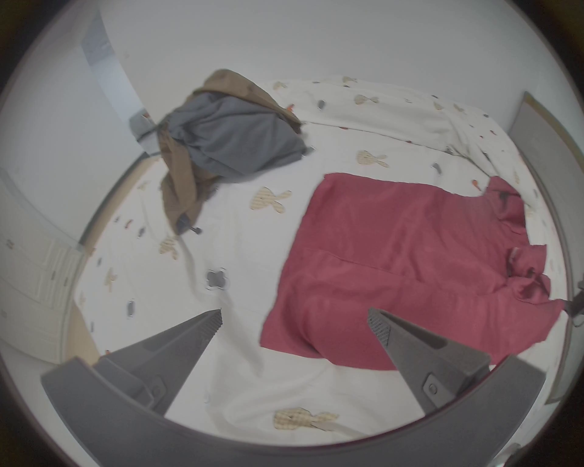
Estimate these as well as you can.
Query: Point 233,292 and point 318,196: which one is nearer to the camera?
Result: point 233,292
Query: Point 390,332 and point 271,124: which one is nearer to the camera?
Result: point 390,332
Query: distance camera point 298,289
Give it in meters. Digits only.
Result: 0.187
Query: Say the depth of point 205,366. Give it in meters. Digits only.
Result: 0.157
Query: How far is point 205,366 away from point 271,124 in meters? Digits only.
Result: 0.452
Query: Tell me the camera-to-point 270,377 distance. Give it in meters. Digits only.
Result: 0.158
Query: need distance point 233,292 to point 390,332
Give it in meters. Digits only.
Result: 0.222
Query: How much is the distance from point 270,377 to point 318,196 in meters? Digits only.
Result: 0.284
